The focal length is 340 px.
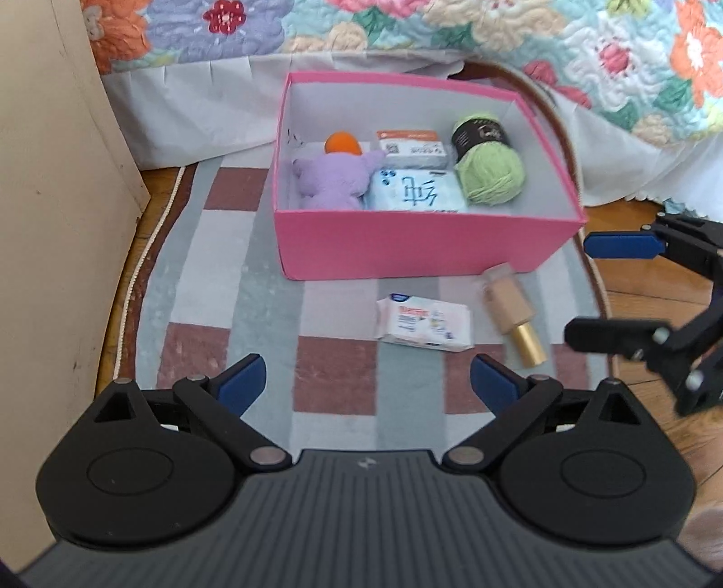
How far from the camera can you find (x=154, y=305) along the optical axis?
0.940ft

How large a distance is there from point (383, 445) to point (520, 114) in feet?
1.29

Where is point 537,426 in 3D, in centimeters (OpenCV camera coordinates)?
(4.4, 3.8, 7.3)

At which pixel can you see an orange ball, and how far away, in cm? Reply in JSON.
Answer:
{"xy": [341, 142], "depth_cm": 36.5}

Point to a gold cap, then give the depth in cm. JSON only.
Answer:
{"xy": [530, 347], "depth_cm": 29.7}

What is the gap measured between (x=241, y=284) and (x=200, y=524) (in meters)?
0.29

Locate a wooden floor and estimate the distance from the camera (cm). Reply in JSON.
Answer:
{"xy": [654, 289], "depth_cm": 40.8}

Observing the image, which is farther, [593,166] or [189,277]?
[593,166]

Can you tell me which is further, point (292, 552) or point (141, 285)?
point (141, 285)

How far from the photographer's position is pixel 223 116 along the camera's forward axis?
0.35m

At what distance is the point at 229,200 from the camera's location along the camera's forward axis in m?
0.36

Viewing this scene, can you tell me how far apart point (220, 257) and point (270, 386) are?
0.462ft

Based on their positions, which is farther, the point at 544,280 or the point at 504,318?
the point at 544,280

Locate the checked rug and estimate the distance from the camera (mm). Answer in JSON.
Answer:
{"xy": [225, 253], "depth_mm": 324}

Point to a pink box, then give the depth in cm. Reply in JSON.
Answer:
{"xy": [406, 244], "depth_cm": 28.0}

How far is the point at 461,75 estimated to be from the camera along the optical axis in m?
0.41

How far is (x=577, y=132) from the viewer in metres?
0.36

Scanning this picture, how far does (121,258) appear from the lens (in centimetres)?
29.3

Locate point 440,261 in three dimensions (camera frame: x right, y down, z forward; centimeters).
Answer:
(7.1, -1.8, 31.2)

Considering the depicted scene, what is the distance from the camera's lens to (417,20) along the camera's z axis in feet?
1.00

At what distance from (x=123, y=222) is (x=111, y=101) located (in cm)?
15.1

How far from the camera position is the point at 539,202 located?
340 millimetres

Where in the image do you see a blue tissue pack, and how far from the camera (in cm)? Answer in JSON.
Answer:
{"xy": [417, 192], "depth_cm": 36.7}
